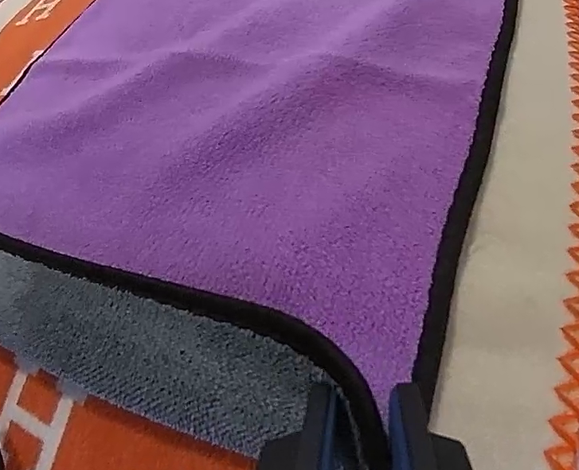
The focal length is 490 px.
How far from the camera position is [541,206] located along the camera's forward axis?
0.519 feet

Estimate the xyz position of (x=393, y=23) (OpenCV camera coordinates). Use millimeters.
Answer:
(48, -105, 221)

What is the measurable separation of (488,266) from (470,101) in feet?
0.25

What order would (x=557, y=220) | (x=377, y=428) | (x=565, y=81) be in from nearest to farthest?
1. (x=377, y=428)
2. (x=557, y=220)
3. (x=565, y=81)

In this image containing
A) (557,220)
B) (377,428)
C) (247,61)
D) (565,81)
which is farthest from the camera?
(247,61)

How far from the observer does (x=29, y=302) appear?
176 millimetres

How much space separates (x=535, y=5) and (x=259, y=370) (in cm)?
23.5

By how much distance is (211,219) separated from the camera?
179 millimetres

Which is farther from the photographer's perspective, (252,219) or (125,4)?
(125,4)

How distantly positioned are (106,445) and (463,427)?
11.5 cm

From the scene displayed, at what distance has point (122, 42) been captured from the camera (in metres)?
0.27

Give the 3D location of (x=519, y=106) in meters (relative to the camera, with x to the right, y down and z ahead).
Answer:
(0.095, -0.056, 0.185)

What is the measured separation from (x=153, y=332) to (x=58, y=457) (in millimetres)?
60

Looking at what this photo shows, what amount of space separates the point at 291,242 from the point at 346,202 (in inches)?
0.96

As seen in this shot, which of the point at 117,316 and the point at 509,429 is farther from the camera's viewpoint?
the point at 117,316

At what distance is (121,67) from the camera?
0.25 m

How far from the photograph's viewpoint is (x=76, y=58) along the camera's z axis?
271 millimetres

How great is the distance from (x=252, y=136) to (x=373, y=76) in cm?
5.9

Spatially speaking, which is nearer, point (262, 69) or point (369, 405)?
point (369, 405)

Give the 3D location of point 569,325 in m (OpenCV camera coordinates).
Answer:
(0.087, 0.028, 0.133)

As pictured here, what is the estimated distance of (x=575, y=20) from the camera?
0.21 m

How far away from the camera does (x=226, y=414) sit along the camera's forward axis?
0.14 meters

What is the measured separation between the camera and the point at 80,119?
0.23 meters
